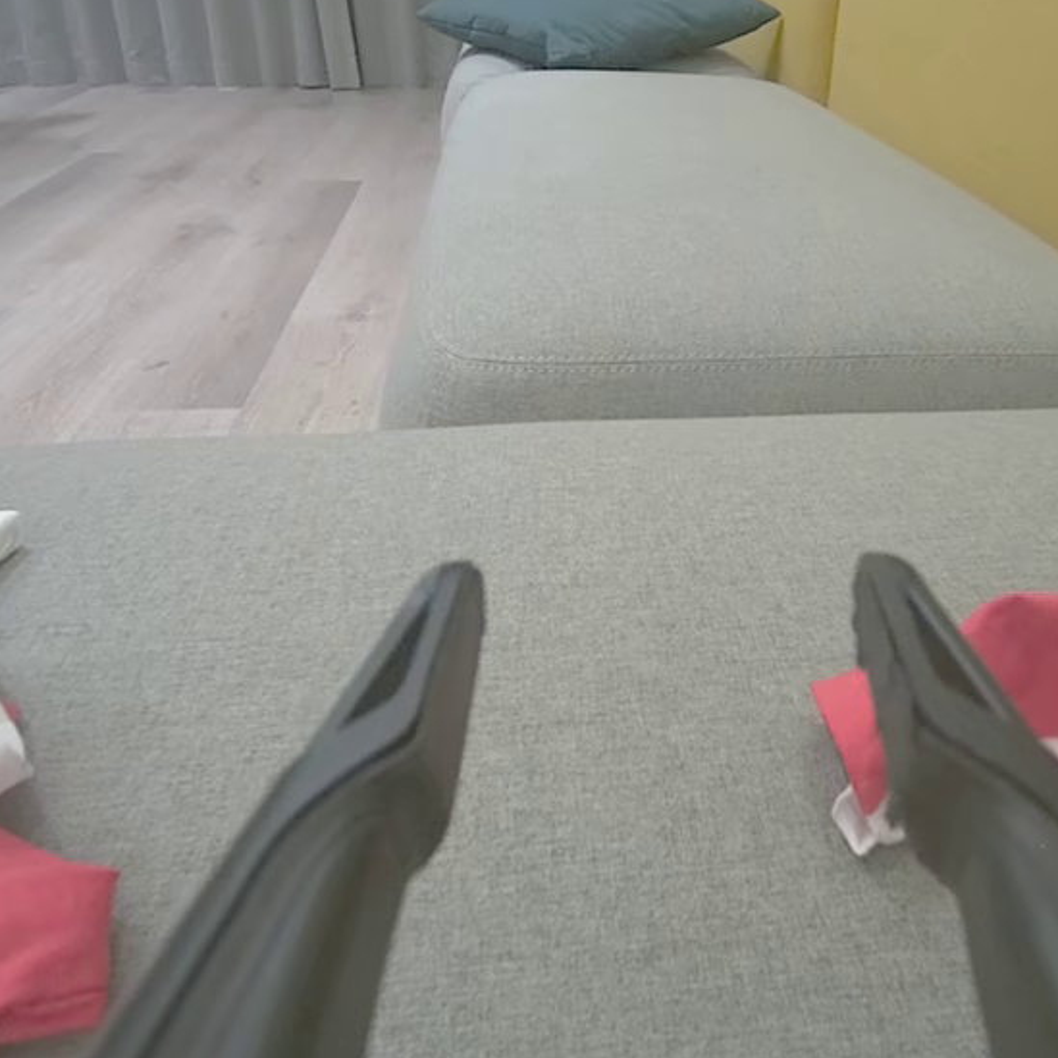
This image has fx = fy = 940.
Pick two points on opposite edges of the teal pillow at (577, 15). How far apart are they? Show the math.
Real size ≈ 65.7 cm
Endpoints: (421, 15), (777, 15)
Size in pixels = 777 - 421 = 356 px
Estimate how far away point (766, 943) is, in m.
0.208
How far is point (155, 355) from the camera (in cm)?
137.0
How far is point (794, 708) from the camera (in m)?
0.267
